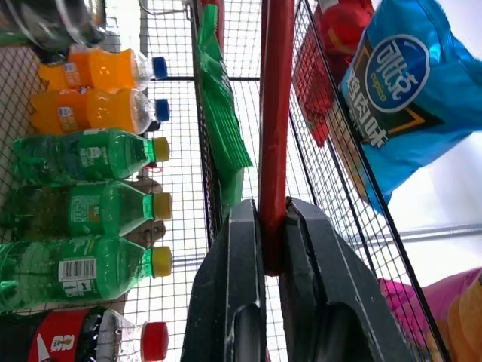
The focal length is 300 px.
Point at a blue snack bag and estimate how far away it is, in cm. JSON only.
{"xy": [395, 99], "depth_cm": 22.7}
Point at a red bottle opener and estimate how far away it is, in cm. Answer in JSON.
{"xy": [275, 113], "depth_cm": 7.6}
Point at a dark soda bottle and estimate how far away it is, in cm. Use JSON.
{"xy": [91, 339], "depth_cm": 22.6}
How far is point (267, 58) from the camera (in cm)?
7.7
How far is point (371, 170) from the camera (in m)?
0.252
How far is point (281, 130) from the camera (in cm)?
7.6
